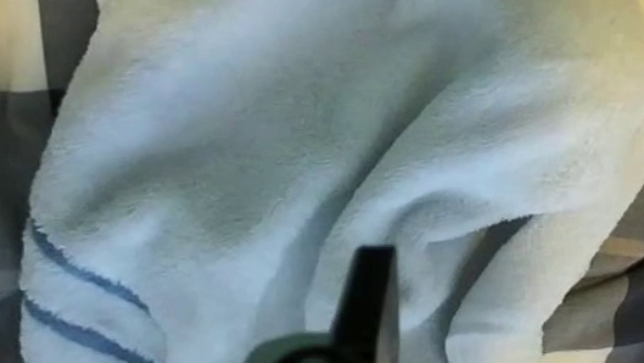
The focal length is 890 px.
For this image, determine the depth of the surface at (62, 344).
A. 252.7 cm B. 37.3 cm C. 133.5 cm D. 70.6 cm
B. 37.3 cm
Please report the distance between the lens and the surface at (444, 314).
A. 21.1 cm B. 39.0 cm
B. 39.0 cm
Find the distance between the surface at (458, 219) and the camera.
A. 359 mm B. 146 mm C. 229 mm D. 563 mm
A. 359 mm
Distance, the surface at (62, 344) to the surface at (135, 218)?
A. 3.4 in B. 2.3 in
B. 2.3 in
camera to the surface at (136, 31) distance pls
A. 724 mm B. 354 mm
B. 354 mm
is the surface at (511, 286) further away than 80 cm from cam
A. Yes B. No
B. No
